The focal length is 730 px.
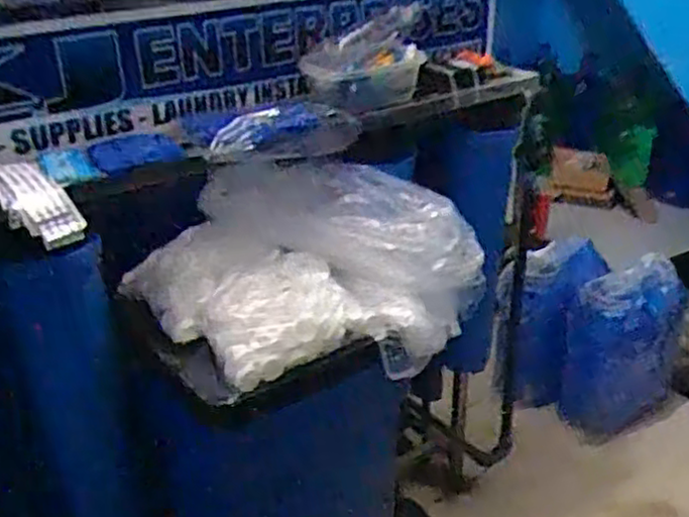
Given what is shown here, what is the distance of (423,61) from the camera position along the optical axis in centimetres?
108.0

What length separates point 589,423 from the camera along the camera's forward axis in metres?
1.92

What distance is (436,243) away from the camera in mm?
1045

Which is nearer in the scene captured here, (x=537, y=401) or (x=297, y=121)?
(x=297, y=121)

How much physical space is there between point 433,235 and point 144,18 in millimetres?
477

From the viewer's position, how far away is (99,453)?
92.4cm

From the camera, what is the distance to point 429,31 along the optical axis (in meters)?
1.15

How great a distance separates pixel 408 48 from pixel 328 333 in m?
0.45

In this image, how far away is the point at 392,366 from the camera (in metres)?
1.00

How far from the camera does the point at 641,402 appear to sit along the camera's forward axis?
6.245 feet

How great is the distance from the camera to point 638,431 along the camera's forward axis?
1865mm

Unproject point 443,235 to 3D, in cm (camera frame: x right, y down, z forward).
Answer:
(14.3, -3.3, 104.8)

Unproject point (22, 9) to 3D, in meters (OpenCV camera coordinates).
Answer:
(-0.361, -0.279, 0.834)

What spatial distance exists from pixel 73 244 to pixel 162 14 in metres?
0.33

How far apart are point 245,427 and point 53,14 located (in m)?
0.54

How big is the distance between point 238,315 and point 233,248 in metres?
0.15

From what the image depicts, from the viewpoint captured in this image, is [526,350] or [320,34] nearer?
[320,34]

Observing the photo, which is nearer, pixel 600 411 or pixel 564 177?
pixel 600 411

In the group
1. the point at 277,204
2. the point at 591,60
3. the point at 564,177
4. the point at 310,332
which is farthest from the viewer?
the point at 564,177

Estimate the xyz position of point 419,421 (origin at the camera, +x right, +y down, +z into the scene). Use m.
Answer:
(0.176, 0.385, 1.712)

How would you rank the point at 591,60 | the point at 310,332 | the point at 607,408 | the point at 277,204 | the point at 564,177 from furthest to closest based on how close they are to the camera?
the point at 564,177
the point at 591,60
the point at 607,408
the point at 277,204
the point at 310,332

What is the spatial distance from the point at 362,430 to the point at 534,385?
1047 millimetres

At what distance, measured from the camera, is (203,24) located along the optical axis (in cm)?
96.1
